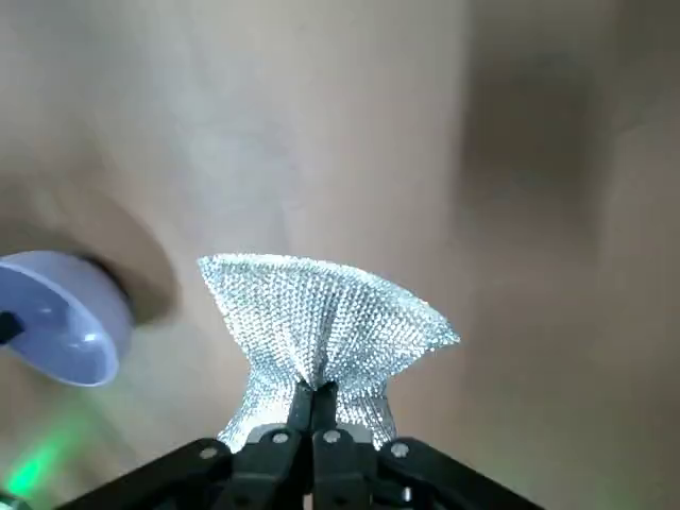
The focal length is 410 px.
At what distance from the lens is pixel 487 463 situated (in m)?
0.395

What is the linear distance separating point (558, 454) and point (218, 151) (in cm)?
38.1

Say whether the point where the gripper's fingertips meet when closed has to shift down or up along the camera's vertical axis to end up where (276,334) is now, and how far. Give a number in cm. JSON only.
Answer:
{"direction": "up", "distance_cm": 2.7}

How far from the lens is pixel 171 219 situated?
321mm

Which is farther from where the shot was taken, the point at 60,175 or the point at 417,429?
the point at 417,429

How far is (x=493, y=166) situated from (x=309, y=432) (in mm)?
188

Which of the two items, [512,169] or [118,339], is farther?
[118,339]

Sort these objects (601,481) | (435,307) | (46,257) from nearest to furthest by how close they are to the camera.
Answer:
(435,307)
(46,257)
(601,481)

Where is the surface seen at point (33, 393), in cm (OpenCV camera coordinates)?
(-40.8, 18.1, 54.1)

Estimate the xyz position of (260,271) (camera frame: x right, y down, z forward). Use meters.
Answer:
(-0.028, 0.005, 0.144)

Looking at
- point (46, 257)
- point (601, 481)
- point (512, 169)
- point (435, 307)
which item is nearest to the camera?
point (512, 169)

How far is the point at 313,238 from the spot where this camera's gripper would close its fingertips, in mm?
159

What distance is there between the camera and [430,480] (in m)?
0.090

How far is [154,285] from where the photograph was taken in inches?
14.53

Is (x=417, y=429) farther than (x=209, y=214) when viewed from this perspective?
Yes

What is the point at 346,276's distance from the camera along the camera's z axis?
141 millimetres

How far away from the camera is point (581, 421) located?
13.19 inches

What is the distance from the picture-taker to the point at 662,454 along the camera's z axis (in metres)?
0.334

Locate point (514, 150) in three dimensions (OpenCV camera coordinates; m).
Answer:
(0.098, -0.060, 0.232)

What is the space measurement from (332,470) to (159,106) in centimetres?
26.0

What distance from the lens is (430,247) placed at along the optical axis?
27.9 centimetres

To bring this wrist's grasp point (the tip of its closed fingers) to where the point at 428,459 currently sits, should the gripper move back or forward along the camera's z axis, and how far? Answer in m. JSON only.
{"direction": "back", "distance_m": 0.058}

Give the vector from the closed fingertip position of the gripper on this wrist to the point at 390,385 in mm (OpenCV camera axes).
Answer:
(52, 59, 209)

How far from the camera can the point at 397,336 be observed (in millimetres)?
144

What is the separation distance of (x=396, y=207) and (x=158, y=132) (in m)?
0.170

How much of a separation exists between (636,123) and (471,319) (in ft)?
0.521

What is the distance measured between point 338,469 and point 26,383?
61.1 cm
